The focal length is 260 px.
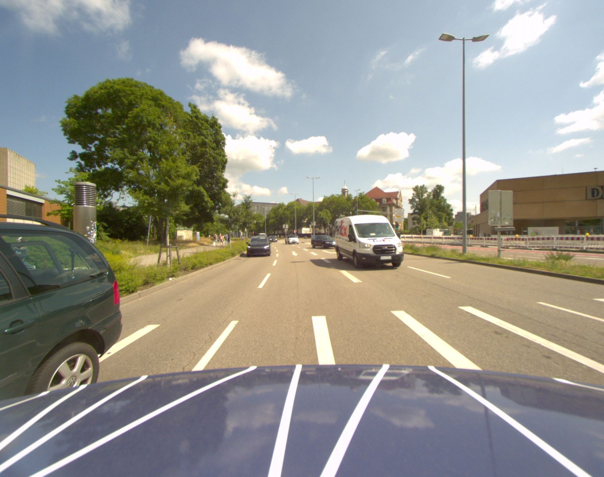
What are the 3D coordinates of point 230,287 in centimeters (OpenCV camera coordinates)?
(-242, 163, 861)

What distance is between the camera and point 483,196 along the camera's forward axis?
39780 millimetres

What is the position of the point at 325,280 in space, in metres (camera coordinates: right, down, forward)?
(0.84, 1.50, 9.24)

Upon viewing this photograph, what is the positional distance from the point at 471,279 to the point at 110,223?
41.3m

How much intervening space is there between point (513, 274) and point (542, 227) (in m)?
27.9

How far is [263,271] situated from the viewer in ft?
39.6

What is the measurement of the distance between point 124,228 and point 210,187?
50.7 feet

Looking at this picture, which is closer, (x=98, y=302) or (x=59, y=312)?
(x=59, y=312)

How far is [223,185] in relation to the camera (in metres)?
31.3

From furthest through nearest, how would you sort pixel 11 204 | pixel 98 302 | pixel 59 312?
1. pixel 11 204
2. pixel 98 302
3. pixel 59 312

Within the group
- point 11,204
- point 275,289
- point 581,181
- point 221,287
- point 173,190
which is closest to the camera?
point 275,289

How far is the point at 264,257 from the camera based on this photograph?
2000 cm

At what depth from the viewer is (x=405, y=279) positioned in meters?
8.84

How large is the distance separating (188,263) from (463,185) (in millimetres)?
14868

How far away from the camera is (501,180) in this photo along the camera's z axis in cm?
3013

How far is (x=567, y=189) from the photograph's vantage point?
27.6 metres

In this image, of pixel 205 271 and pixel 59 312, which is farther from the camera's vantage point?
pixel 205 271

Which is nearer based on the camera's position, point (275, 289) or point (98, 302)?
point (98, 302)

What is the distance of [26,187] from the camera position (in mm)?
47161

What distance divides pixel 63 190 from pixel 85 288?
734 inches

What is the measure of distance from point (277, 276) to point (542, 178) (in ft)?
110

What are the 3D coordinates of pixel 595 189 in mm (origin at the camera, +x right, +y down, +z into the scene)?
(30344, -5006, 26963)

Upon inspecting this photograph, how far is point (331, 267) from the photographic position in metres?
12.8
